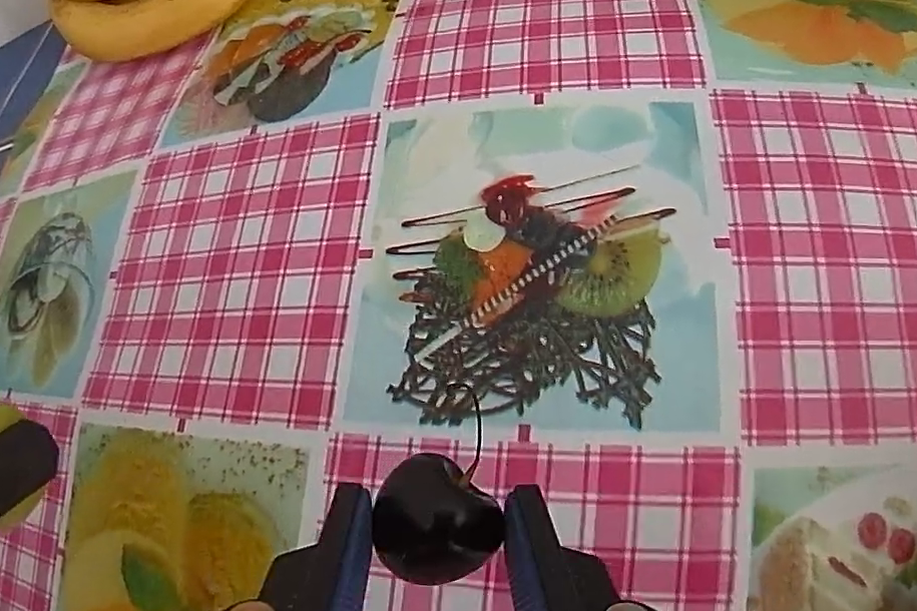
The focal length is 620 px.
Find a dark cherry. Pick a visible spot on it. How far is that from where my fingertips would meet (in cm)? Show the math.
Where the fingertips would meet: at (435, 508), depth ~ 12.9 cm
Dark cherry: at (438, 526), depth ~ 11.6 cm
Ahead = object depth - fingertip depth = 11.6 - 12.9 = -1.3 cm
Right of the fingertips ~ 0.0 cm
Down from the fingertips ~ 0.0 cm
Total distance = sqrt(ahead**2 + right**2 + down**2) = sqrt((-1.3)**2 + 0.0**2 + 0.0**2) = 1.3 cm
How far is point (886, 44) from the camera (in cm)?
17.2
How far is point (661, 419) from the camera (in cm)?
16.2
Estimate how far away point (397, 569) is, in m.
0.124
